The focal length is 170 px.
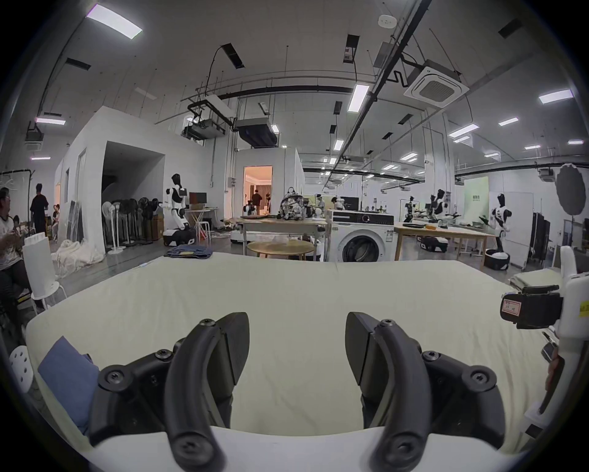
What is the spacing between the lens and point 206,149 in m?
5.468

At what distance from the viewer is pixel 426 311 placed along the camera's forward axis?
44.6 centimetres

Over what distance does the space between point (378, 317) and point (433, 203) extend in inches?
186.21

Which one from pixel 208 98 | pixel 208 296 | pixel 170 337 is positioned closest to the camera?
pixel 170 337

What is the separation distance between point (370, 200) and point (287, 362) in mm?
8518

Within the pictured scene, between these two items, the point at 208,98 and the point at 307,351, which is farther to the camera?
the point at 208,98

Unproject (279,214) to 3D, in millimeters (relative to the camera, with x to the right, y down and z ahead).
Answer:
(-165, -227, 1826)

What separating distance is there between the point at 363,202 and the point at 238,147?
615.3 centimetres

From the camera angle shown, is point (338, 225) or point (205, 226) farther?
point (205, 226)

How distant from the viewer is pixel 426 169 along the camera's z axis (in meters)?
5.312

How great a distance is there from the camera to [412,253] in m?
3.714

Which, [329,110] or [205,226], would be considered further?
[329,110]

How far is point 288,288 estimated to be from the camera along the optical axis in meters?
0.651

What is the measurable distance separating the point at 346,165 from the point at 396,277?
8497 mm

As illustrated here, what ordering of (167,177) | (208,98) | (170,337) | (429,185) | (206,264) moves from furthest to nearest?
(429,185), (167,177), (208,98), (206,264), (170,337)

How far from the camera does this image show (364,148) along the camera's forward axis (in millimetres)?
8276

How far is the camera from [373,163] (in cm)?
774.8

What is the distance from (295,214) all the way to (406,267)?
109.8 cm

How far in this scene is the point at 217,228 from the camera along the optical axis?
5.701 meters

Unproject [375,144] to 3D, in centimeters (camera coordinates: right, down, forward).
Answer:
(445.2, -503.8, 811.5)

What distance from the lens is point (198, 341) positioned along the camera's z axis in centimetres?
7.6

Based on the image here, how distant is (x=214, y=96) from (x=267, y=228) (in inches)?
140.43

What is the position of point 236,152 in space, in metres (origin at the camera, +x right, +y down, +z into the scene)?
(-2.292, -3.288, 6.135)
